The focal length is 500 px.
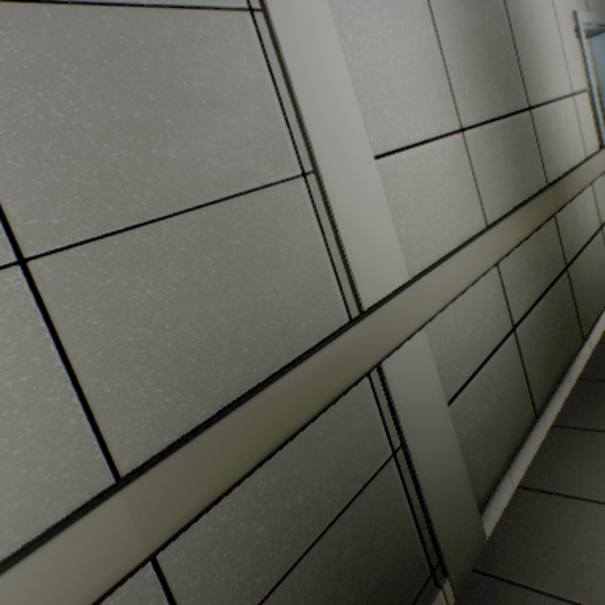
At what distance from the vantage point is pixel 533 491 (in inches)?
87.8

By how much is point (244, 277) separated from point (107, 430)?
49 cm

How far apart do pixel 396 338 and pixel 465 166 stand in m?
1.01

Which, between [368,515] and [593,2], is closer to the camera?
[368,515]

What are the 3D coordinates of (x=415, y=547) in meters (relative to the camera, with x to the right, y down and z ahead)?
(0.39, 0.84, 1.76)

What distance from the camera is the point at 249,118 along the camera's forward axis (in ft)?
4.50

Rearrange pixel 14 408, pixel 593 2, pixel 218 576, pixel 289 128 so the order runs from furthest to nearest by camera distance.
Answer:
pixel 593 2 > pixel 289 128 > pixel 218 576 > pixel 14 408

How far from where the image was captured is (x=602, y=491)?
2.09m

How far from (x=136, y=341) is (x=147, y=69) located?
64 centimetres

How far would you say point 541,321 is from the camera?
106 inches

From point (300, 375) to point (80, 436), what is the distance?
0.56m

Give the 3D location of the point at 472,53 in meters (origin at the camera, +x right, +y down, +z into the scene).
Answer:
(0.85, -1.24, 2.36)

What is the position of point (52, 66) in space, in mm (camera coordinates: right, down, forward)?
(-511, -487, 1028)

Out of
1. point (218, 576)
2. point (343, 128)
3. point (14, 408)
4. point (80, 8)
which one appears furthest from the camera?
point (343, 128)

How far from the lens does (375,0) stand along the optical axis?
6.01 feet

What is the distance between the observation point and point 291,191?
1465 mm

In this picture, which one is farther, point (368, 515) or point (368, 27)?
point (368, 27)

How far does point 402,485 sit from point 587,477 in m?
1.03

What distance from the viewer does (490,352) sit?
7.42 ft

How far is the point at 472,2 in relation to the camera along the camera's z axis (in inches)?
94.8

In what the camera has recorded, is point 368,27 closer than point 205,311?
No

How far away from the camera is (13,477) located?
0.96 metres

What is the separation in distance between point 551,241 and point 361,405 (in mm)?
1946
